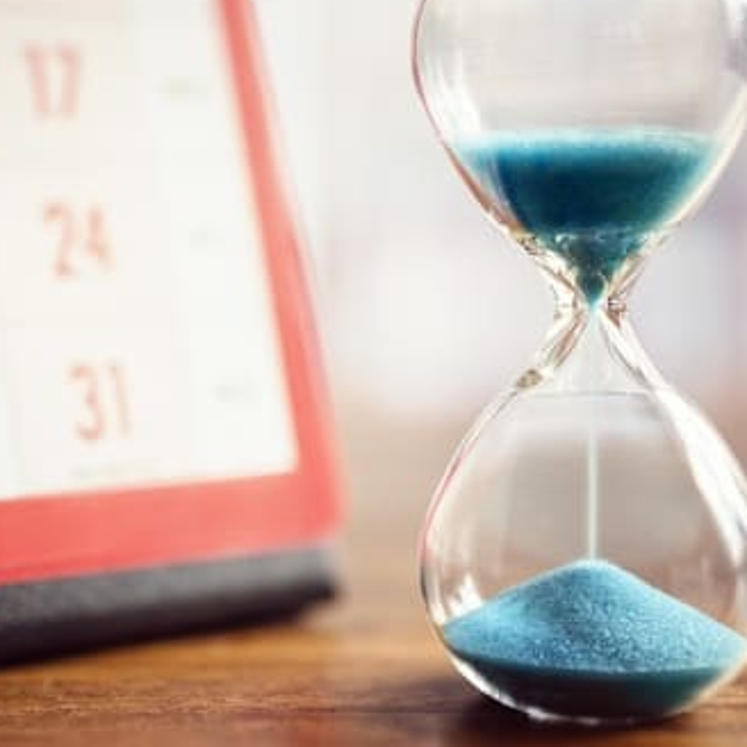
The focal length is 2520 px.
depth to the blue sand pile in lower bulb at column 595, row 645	27.4 cm.
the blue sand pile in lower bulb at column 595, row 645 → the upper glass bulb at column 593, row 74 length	6.3 cm.
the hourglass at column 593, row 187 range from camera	27.3 cm.
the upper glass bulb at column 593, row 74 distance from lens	27.9 cm.
